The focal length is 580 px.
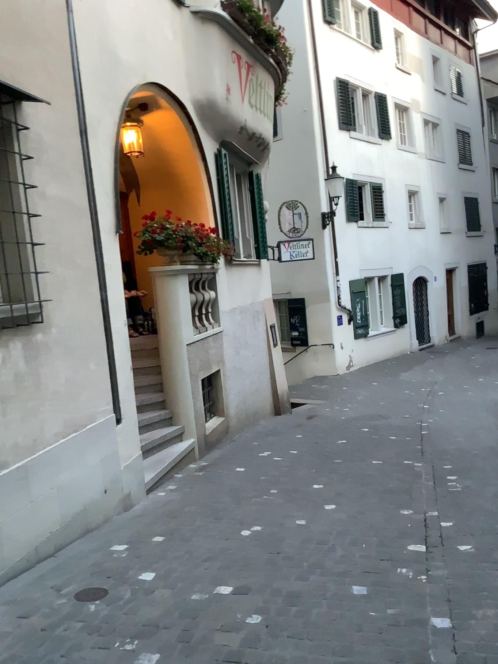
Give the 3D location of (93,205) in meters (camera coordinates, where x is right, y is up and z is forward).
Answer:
(-1.28, 1.04, 4.78)

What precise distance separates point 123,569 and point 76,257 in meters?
2.28

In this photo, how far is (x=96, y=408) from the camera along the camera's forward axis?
4616 millimetres

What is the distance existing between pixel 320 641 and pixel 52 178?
340 centimetres

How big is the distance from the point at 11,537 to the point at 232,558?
4.40 feet

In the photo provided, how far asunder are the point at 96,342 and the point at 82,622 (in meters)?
2.29

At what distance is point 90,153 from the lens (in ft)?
15.5

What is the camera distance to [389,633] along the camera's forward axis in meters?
2.74

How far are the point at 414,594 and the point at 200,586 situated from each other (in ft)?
3.81

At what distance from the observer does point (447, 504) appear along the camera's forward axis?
4682 millimetres

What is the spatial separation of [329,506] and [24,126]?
362cm

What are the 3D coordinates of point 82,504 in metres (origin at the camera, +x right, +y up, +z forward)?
(-1.23, -1.27, 4.31)

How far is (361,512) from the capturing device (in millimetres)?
4577

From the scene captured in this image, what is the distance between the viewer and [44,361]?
12.8 ft

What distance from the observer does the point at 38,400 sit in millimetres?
3832

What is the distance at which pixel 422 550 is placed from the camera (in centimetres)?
375

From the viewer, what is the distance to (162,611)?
3.00 m

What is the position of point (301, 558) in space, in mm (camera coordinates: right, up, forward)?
(327, -1412, 3648)
